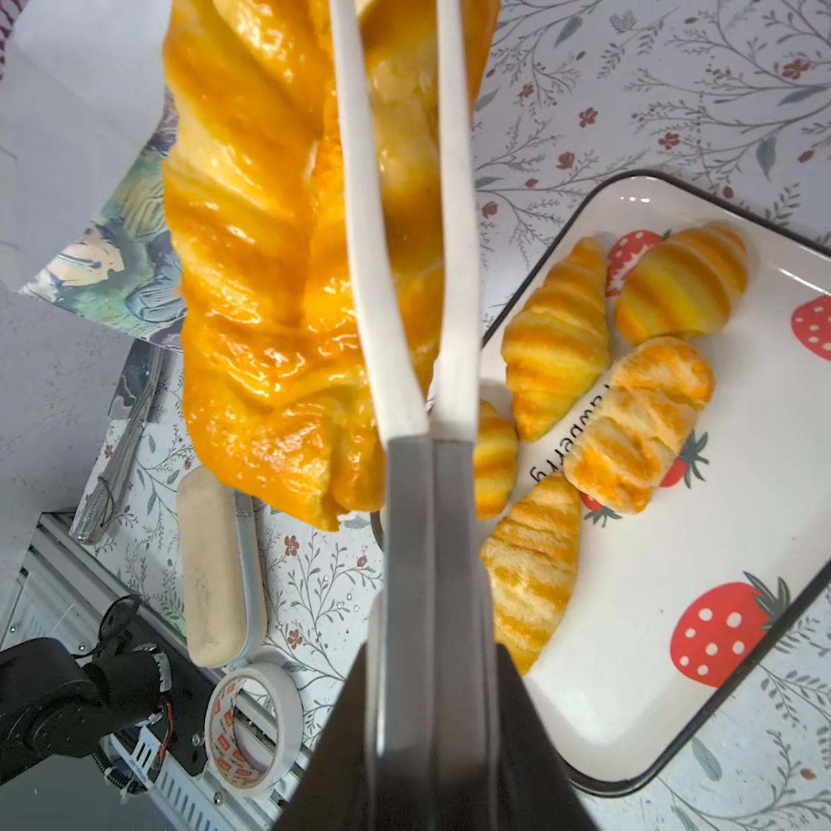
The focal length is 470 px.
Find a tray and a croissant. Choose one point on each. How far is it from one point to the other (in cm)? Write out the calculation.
Tray: pixel (816, 440), depth: about 29.1 cm
Croissant: pixel (557, 341), depth: about 32.5 cm
Gap across the image: about 16.5 cm
Depth gap = 32.5 - 29.1 = 3.4 cm
Straight-line distance = sqrt(gap across the image^2 + depth gap^2) = sqrt(16.5^2 + 3.4^2) = 16.8 cm
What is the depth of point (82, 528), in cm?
53.5
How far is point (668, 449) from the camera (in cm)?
29.5
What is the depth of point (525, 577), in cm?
30.1
